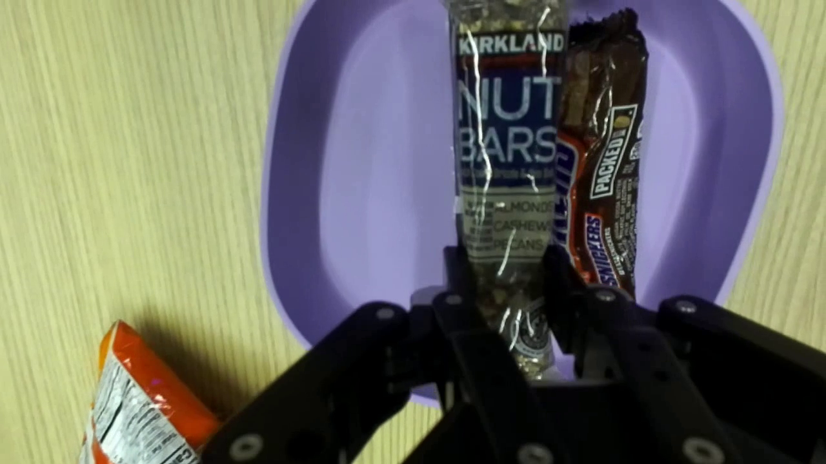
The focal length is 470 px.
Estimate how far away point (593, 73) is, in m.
0.165
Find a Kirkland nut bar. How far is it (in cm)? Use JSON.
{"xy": [508, 33], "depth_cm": 13.2}
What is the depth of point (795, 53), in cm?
18.4
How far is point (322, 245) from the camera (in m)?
0.226
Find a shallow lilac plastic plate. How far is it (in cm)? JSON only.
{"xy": [357, 195], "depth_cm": 21.9}
